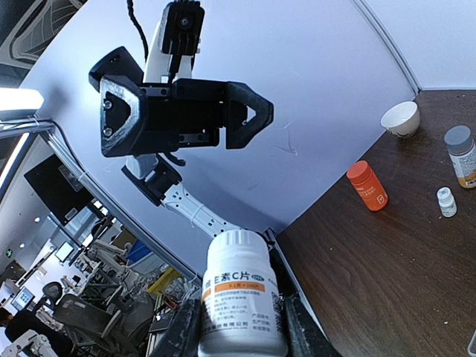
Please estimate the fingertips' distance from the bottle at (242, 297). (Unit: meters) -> 0.016
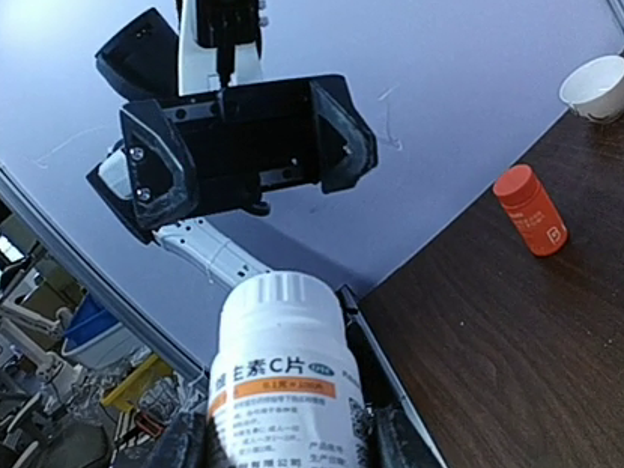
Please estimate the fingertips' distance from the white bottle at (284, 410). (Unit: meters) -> 0.017
